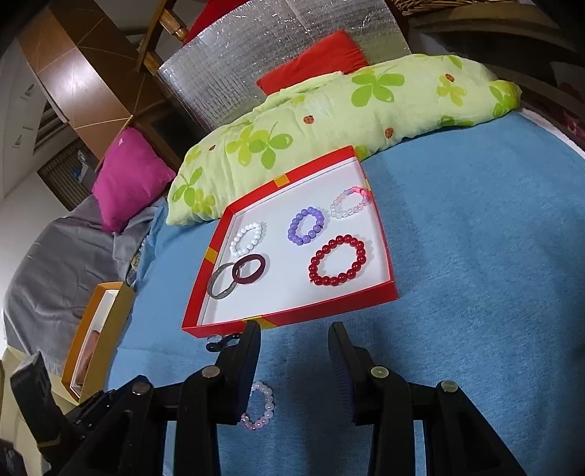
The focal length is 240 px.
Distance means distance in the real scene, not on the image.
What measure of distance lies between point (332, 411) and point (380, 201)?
0.789 feet

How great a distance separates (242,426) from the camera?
17.0 centimetres

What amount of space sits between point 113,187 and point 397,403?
103.7 centimetres

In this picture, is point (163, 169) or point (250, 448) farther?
point (163, 169)

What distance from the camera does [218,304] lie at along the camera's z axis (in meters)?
0.312

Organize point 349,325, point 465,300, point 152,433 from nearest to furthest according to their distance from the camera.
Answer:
point 152,433, point 465,300, point 349,325

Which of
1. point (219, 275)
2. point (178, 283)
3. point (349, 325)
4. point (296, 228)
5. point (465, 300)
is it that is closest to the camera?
point (465, 300)

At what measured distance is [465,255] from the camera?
7.00 inches

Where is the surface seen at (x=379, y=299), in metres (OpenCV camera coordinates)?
(0.074, 0.051, 0.189)

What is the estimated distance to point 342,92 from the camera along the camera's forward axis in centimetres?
35.6

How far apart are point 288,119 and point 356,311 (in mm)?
362

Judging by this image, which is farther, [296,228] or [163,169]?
[163,169]

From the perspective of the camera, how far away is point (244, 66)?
791mm

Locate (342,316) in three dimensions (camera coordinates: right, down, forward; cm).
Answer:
(4.6, 7.1, 20.6)

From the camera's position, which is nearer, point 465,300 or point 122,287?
point 465,300

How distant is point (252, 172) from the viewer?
44.7cm

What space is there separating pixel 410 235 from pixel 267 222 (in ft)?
0.734

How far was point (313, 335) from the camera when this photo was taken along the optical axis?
20.9 centimetres

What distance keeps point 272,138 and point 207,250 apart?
23.5 cm

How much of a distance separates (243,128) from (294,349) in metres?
0.474

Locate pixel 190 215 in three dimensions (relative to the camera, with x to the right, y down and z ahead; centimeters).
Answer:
(-23.3, -5.5, 51.1)

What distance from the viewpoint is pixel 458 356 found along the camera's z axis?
12.7cm

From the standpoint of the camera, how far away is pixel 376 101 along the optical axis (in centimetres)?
32.2
